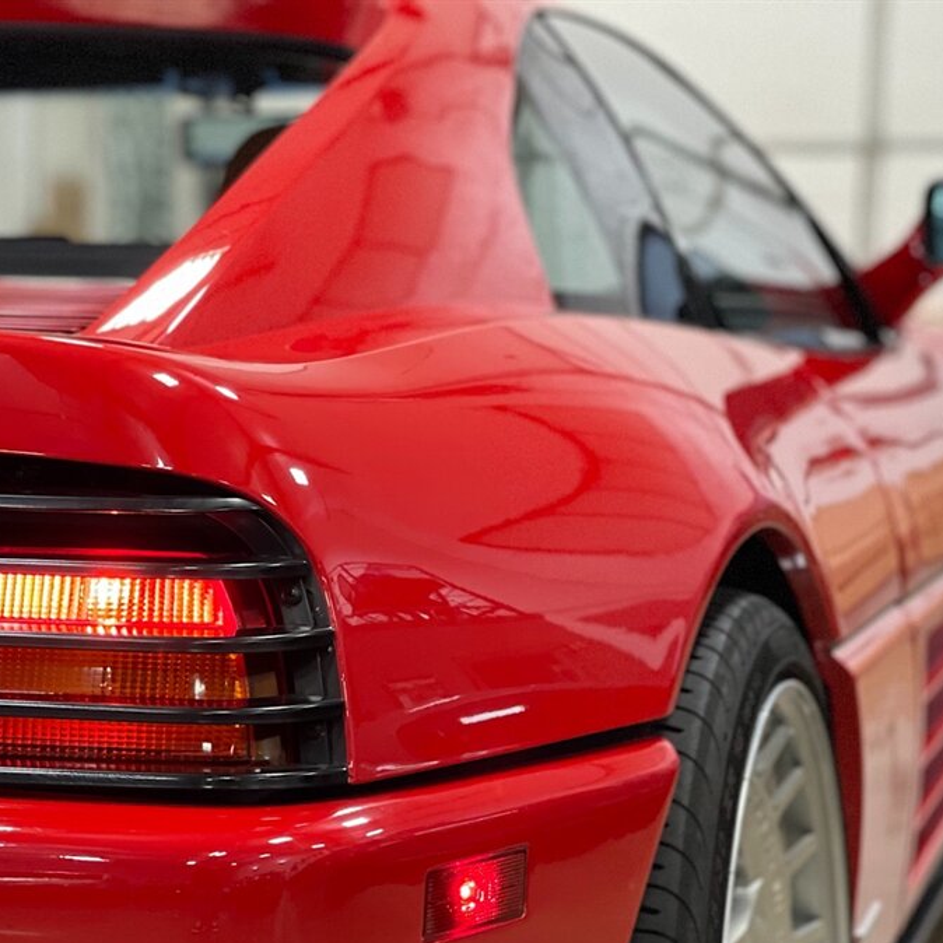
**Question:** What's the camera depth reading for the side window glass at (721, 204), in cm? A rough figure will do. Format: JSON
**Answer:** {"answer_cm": 358}

